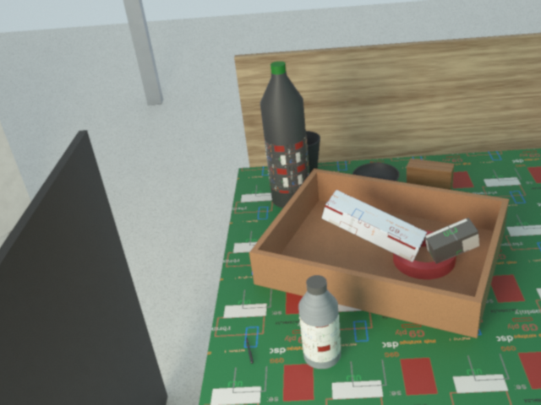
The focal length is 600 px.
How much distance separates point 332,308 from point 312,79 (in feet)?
2.90

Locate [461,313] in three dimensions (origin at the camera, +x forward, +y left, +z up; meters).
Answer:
(0.931, -0.298, -0.174)

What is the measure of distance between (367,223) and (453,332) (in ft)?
0.79

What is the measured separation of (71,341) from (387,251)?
27.02 inches

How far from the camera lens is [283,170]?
4.109 feet

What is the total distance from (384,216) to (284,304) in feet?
0.79

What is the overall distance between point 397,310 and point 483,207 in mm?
304

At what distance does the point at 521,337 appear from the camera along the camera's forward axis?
93.4 centimetres

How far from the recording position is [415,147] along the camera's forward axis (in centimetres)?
171.6

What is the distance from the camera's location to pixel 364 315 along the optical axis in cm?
101.2

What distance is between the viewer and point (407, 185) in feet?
3.92

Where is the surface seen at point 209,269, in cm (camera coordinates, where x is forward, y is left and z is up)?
(249.9, 25.2, -27.6)

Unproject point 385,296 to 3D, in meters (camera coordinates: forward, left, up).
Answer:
(0.982, -0.189, -0.155)

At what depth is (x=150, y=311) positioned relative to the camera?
7.627 ft

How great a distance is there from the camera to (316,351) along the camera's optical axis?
2.980ft

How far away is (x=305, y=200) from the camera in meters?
1.24

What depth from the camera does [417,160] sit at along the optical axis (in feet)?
4.30

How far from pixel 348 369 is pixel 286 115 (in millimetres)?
510
